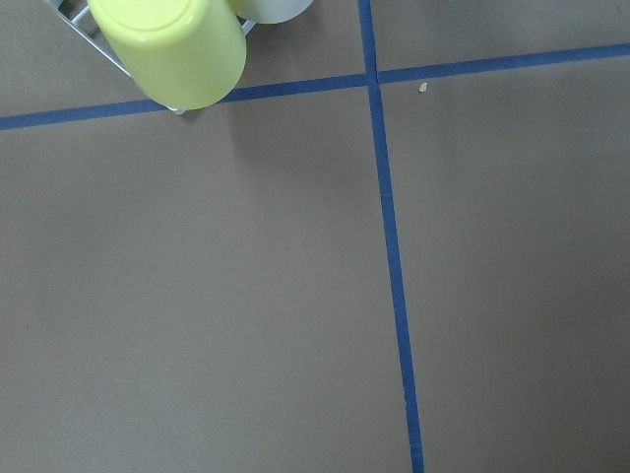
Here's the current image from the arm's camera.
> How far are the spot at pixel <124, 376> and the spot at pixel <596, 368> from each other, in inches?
Somewhere around 15.2 in.
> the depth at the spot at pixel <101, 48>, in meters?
0.357 m, roughly.
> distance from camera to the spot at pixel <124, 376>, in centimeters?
Around 37.3 cm.
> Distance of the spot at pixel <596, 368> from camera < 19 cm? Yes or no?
no
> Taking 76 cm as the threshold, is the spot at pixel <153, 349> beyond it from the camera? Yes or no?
no
